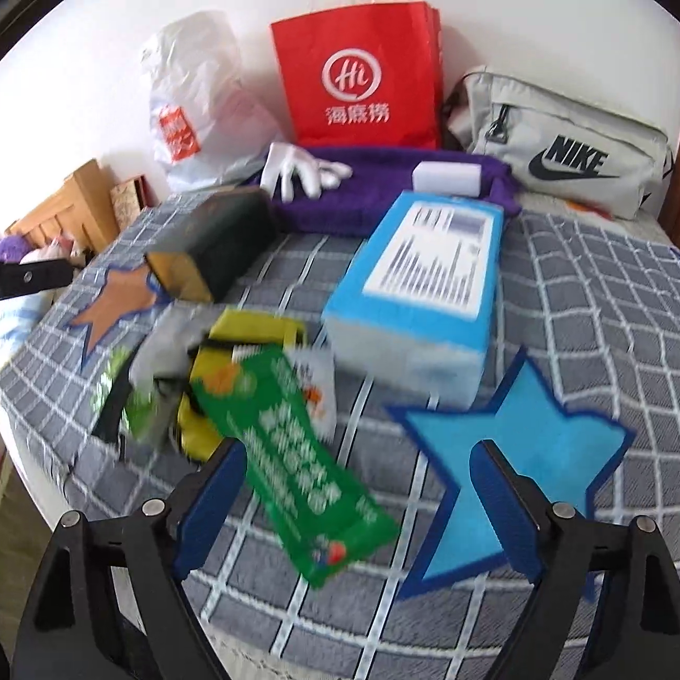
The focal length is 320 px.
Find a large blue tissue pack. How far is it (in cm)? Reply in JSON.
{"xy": [410, 310], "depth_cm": 16.3}
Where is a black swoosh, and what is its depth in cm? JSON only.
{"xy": [539, 171], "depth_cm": 33.7}
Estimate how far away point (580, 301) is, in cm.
21.6
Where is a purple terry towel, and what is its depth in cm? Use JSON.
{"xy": [352, 208], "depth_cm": 28.1}
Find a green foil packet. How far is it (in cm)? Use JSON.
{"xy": [326, 520], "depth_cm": 14.7}
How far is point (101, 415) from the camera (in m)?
0.164
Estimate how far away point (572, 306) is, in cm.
21.8
